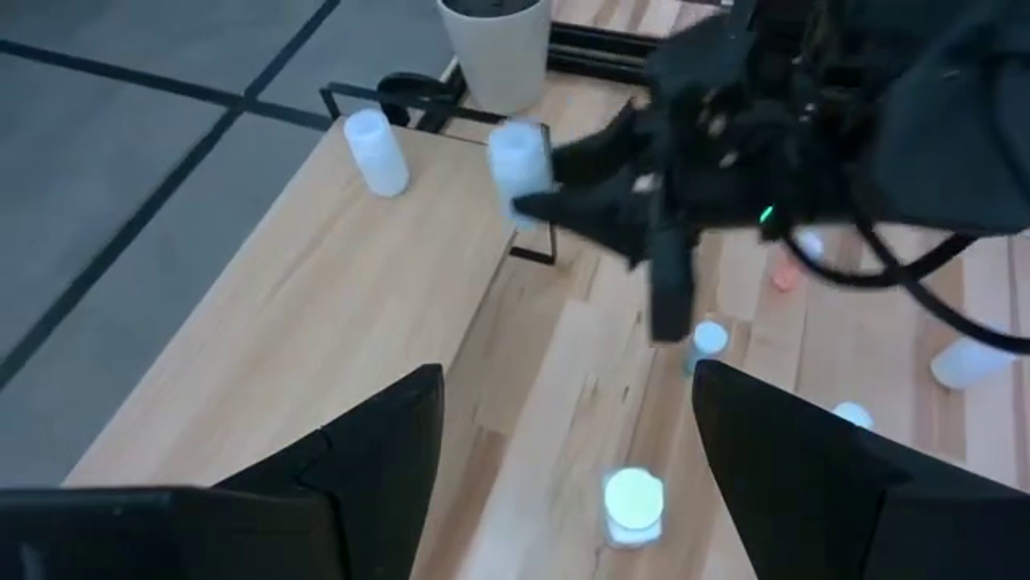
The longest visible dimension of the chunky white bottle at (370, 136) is 6.7 centimeters.
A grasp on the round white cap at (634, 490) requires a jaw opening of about 3.8 centimeters.
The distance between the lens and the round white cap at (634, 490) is 34.9 centimeters.
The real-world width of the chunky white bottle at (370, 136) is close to 3.4 centimeters.
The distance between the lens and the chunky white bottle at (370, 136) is 36.6 centimeters.
